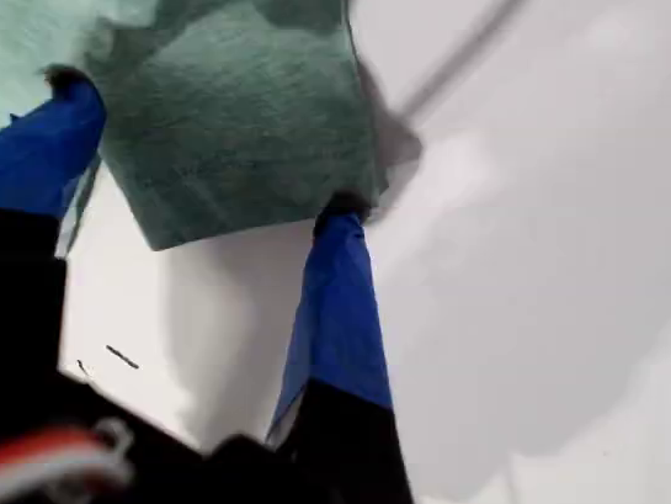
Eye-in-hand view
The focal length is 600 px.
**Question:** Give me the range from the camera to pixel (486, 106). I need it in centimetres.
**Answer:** about 18.8 cm

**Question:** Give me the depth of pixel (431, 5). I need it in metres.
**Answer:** about 0.176 m

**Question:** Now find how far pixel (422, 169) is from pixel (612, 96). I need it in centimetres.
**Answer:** about 5.9 cm

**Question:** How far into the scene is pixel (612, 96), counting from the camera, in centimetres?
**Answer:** about 18.1 cm

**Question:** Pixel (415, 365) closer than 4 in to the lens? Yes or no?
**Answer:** no

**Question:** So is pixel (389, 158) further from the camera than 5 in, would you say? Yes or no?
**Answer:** yes

